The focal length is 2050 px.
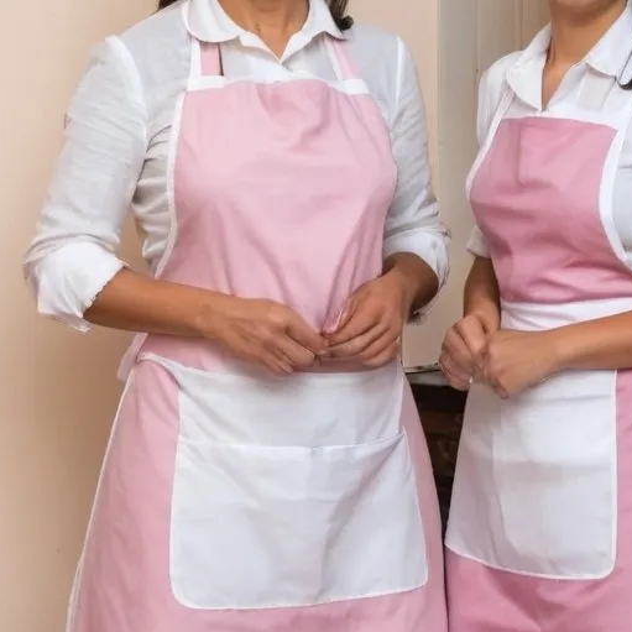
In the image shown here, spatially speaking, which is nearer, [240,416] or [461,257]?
[240,416]

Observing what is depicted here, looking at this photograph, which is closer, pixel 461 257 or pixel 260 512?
pixel 260 512

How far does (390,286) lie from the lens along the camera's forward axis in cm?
235

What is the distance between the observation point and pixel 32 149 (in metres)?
2.93

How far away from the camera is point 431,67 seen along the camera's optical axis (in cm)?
330

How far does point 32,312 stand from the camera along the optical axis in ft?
9.67

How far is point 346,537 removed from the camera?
234 cm

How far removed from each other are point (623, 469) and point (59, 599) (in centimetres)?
108

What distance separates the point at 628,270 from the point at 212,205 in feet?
1.54

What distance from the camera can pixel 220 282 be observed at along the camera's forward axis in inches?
91.2

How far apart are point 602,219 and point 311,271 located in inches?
13.2

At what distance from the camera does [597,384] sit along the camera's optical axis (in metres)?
2.26

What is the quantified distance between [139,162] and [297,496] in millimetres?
414

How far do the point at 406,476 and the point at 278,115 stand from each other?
1.47 ft

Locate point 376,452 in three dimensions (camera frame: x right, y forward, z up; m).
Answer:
(0.07, 2.36, -0.16)

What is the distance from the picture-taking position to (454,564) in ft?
7.87

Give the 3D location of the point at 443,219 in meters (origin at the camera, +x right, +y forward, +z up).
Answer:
(0.21, 3.30, 0.16)

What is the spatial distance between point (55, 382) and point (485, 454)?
2.77 feet

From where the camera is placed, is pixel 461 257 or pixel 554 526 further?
pixel 461 257

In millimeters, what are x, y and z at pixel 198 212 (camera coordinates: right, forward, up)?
(-131, 2302, 116)

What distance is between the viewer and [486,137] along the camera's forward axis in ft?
8.00
